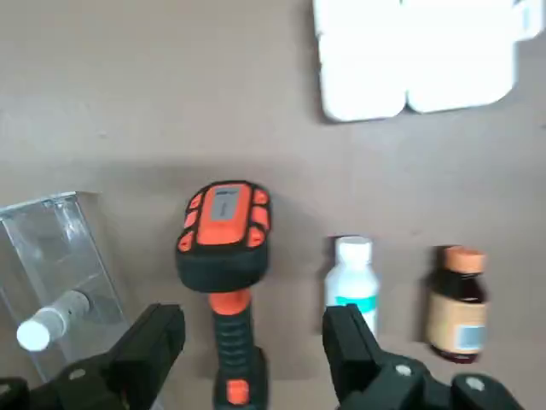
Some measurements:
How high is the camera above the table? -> The camera is at 28.8 centimetres.
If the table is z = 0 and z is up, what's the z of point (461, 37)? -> Its height is 1.9 centimetres.
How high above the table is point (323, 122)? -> It's 0.0 centimetres up.
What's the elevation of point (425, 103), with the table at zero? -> It's 1.6 centimetres up.
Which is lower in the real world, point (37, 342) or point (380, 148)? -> It's point (380, 148).
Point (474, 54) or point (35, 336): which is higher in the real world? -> Point (35, 336) is higher.
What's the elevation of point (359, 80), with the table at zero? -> Its height is 3.0 centimetres.
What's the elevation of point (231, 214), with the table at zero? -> It's 7.9 centimetres up.
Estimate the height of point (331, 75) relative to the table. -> Its height is 2.5 centimetres.
